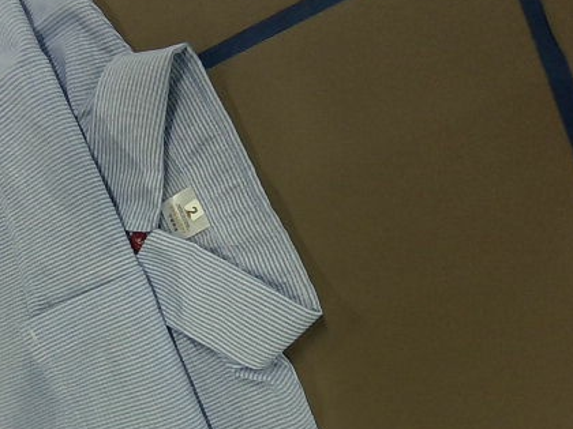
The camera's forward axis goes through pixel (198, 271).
What is the position of the label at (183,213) in inches, measured from the camera along the axes x right, y down, z forward? (-0.3, -1.2, 13.2)
